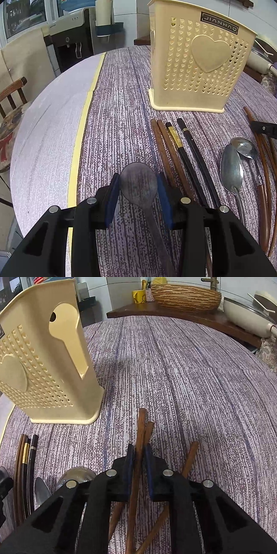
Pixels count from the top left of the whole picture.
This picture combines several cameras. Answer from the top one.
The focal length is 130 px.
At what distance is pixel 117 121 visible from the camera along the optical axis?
0.175 metres

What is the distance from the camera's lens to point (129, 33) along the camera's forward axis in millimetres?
634

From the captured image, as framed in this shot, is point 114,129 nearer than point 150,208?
No

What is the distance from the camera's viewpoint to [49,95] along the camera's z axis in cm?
23.3

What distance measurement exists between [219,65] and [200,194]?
155mm

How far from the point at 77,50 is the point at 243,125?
827 mm

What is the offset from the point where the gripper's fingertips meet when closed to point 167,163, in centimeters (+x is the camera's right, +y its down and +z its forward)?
(3.0, -1.3, 0.4)

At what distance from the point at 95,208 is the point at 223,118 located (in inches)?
8.45

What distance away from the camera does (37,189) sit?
11.3 centimetres

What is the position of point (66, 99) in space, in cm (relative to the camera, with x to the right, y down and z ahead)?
(-14.0, -7.7, 21.7)

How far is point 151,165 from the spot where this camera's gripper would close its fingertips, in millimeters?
18

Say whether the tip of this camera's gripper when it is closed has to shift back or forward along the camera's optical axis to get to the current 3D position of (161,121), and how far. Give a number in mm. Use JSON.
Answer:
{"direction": "forward", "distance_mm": 38}

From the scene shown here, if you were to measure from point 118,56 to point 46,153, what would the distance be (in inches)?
14.13

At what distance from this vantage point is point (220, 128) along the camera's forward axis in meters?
0.168

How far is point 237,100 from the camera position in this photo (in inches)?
8.56

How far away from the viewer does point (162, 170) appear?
132 mm

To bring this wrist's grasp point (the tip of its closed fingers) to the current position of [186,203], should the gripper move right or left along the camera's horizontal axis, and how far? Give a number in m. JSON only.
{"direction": "right", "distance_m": 0.030}

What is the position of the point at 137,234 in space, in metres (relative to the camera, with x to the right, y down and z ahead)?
(-0.001, 0.084, 0.093)

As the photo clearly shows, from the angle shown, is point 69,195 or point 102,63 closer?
point 69,195

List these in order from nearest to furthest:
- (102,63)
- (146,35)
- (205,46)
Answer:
(205,46) → (102,63) → (146,35)

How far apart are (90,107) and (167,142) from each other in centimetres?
13.2

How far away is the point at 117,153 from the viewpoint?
0.145 meters

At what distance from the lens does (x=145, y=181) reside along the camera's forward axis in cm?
11.3

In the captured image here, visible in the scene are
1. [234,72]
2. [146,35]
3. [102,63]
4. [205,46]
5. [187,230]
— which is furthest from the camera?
[146,35]

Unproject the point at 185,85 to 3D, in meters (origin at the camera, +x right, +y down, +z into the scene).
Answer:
(0.061, -0.071, 0.155)

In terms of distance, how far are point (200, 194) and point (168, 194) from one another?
2.04 inches

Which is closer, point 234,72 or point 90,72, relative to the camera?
point 234,72
